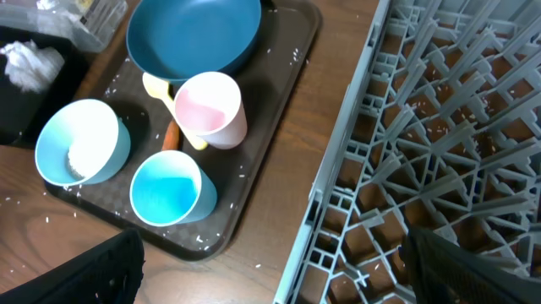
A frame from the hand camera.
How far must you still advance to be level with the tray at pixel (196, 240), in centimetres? 18.8 cm
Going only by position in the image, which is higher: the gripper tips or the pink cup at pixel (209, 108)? the pink cup at pixel (209, 108)
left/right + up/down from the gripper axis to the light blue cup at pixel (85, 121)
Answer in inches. left 10.4 in and down 2.1 in
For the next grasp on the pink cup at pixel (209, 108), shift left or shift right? left
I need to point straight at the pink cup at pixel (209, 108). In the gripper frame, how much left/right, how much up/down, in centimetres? left 7.6 cm and down 2.4 cm
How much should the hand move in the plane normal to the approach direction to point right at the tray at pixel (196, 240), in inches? left 3.5 in and down 6.7 in
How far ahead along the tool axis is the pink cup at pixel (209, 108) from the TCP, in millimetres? 265 mm
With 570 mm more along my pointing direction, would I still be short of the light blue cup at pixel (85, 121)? no
